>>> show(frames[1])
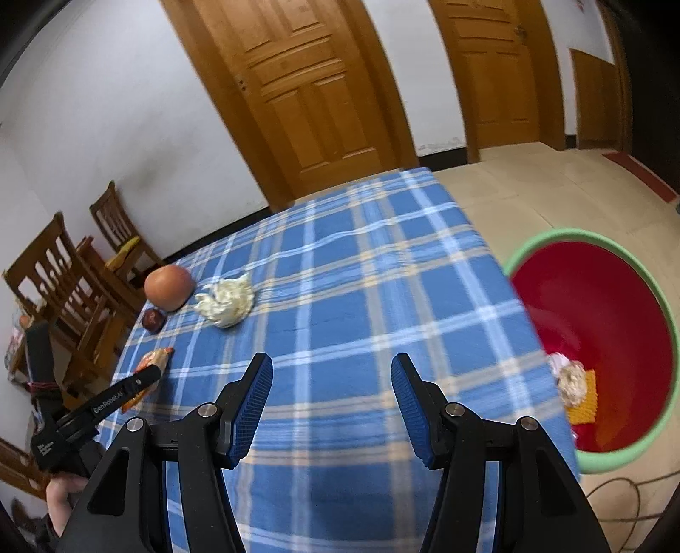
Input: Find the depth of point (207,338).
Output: 10.8 in
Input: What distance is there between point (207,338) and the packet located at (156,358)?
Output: 2.8 in
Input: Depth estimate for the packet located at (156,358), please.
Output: 9.9 in
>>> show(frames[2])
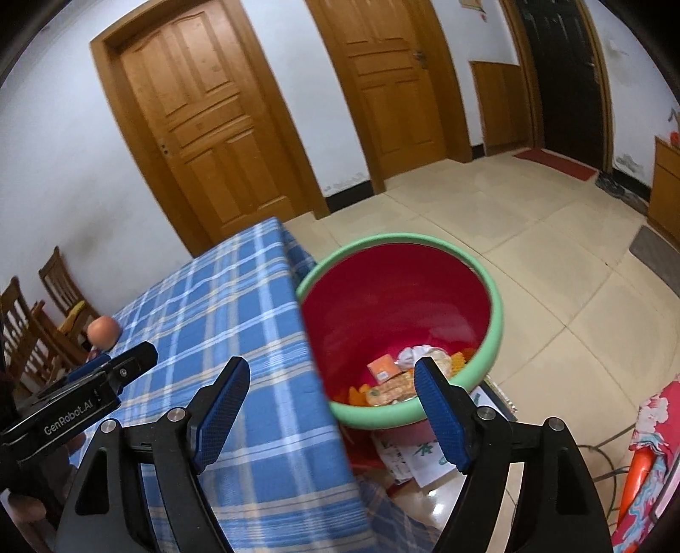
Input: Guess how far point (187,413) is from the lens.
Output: 2.8 in
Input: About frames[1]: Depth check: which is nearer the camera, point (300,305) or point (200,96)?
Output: Point (300,305)
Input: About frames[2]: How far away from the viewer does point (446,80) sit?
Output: 54.5 in
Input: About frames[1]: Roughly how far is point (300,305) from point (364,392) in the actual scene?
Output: 4.5 in
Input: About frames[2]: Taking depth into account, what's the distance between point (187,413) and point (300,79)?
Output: 66.6 in
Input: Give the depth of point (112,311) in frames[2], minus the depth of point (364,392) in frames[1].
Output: 54.1 in
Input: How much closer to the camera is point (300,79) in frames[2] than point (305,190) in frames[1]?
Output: 23.4 in
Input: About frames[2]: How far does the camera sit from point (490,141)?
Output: 68.2 in
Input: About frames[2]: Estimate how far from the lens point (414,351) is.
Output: 17.0 in
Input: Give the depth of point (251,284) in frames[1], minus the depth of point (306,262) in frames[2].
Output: -8.8 in
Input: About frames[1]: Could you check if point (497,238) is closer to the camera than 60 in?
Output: Yes
